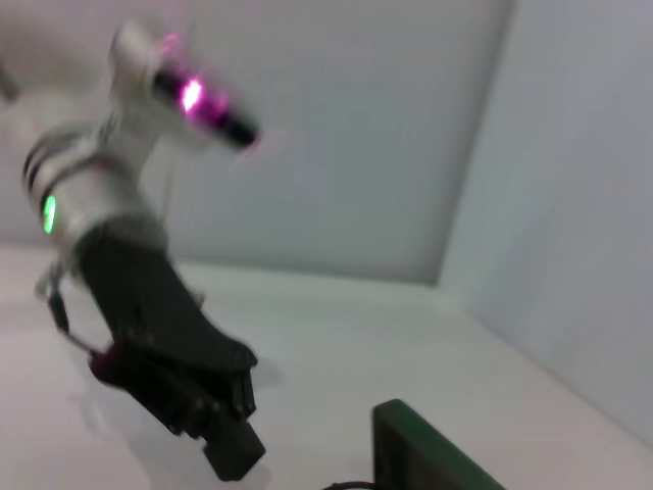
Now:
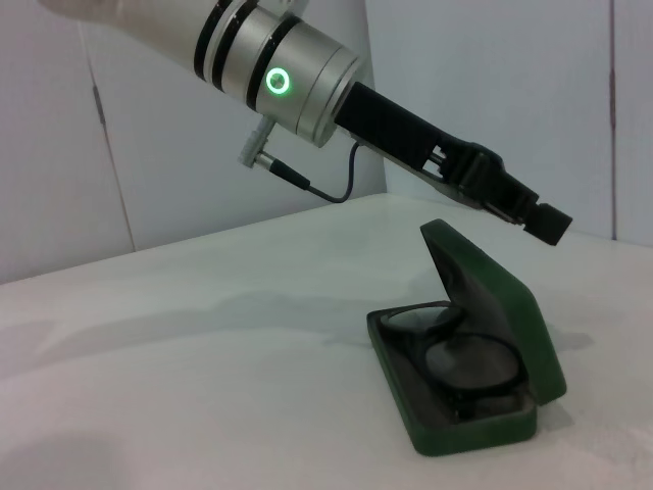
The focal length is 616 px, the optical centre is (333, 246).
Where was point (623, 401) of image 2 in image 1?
out of view
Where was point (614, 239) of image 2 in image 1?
out of view
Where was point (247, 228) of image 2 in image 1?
[271, 283]
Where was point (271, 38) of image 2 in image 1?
moved
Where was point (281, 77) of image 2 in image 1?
moved
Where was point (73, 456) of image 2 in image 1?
out of view
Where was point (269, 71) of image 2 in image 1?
moved
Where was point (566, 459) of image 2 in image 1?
out of view
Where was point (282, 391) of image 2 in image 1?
out of view
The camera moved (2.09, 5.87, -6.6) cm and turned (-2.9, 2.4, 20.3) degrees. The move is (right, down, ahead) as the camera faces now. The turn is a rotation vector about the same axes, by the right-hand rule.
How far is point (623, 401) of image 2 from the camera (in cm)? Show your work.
Same point in image 1: out of view, so can't triangulate
Estimated depth ≈ 33.6 cm
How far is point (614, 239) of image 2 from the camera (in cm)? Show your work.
Same point in image 1: out of view, so can't triangulate
Estimated depth ≈ 56.2 cm
